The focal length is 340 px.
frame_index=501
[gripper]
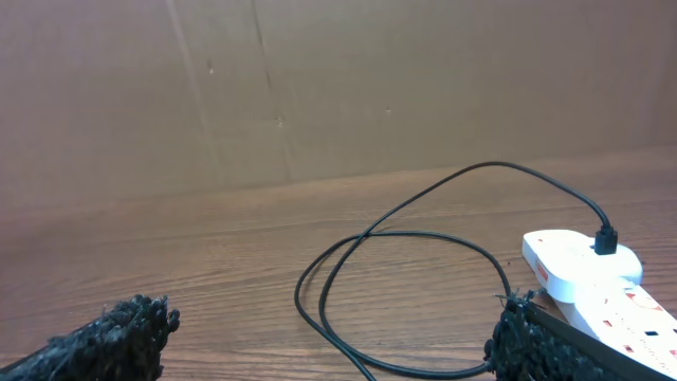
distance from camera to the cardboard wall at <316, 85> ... 22.9 in.
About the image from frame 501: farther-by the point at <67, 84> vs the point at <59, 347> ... 22.1 in.
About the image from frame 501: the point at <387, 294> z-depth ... 13.9 in.
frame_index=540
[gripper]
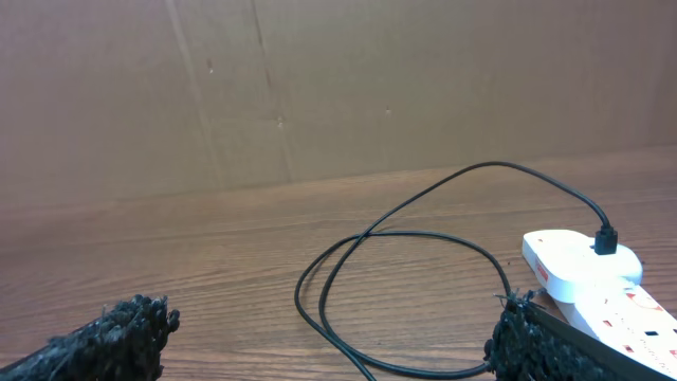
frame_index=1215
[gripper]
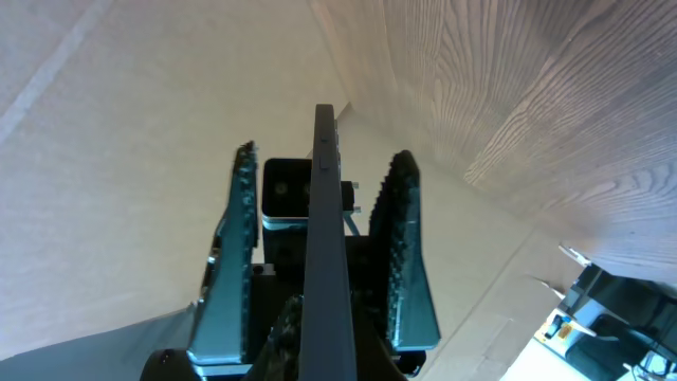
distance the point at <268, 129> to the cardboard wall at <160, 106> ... 10.8 in.
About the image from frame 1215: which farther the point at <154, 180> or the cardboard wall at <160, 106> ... The point at <154, 180>.
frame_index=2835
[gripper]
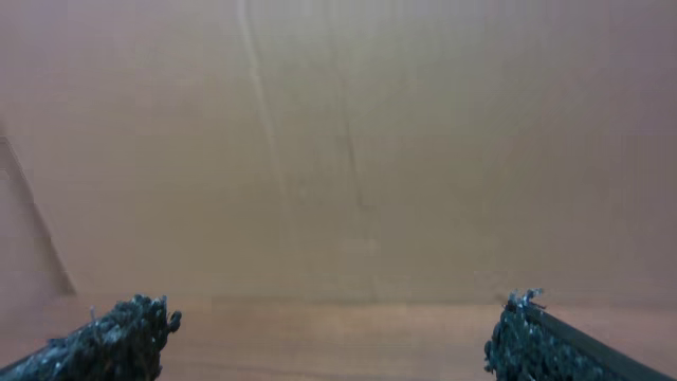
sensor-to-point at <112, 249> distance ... 31.3 in.
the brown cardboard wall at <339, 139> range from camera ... 21.8 in.
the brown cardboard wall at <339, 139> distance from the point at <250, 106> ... 6.4 in.
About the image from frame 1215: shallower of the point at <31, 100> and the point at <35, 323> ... The point at <31, 100>.
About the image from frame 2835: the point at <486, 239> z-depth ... 21.0 in.
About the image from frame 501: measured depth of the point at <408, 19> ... 20.6 in.
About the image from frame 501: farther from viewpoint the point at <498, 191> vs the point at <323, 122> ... The point at <323, 122>.
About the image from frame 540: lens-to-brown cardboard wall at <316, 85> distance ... 22.9 in.
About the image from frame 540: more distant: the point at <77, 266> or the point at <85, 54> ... The point at <85, 54>.
